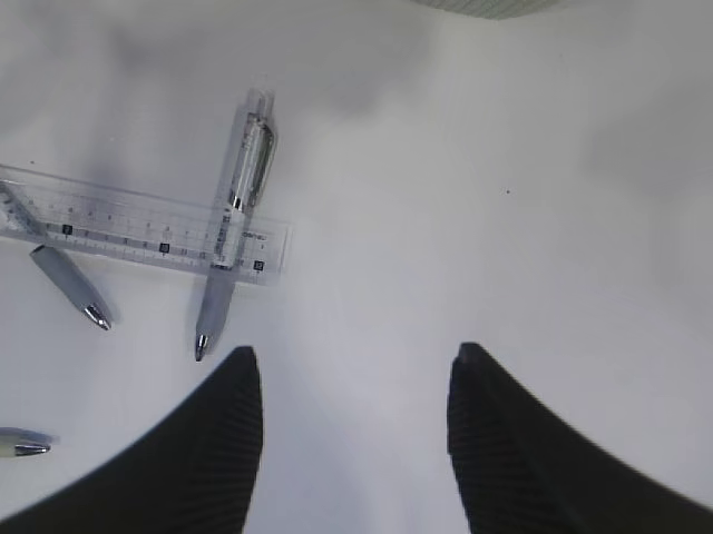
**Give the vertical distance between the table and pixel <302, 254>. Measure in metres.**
0.000

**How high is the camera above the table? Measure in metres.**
0.308

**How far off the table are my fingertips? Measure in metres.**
0.190

